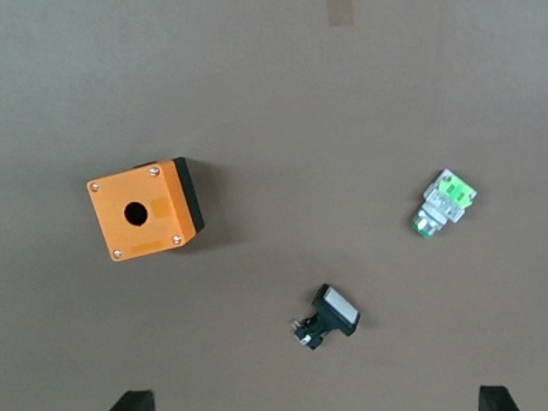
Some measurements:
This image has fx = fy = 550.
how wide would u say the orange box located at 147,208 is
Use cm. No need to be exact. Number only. 9
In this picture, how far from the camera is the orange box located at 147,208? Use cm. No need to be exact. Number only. 49
